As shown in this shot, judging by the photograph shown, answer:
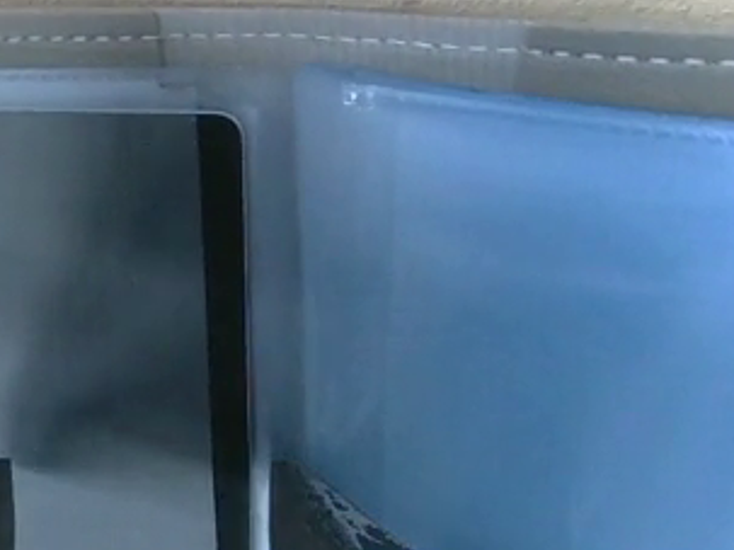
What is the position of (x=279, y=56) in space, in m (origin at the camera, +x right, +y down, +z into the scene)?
(-0.011, -0.026, 0.127)

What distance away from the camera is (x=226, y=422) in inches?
5.74

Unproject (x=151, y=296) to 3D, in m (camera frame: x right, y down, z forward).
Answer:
(-0.029, 0.003, 0.139)

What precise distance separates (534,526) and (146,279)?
59 millimetres

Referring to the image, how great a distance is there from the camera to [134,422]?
0.148m

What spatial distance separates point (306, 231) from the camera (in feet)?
0.439

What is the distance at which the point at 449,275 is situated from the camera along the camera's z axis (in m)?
0.129

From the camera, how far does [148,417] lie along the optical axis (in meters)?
0.147

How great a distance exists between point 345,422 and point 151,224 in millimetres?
37

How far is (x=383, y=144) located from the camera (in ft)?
0.417

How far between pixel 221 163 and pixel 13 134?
0.093ft

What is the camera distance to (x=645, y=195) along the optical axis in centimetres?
12.0

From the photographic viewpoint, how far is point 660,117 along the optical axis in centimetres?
11.8

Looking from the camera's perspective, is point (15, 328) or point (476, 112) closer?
point (476, 112)

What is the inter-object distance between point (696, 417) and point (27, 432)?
0.090 meters

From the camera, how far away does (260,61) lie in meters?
0.128

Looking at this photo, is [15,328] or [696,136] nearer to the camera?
[696,136]

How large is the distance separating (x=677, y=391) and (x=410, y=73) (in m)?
0.047

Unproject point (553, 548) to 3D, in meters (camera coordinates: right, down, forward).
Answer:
(0.022, 0.034, 0.137)

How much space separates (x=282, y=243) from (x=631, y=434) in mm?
47
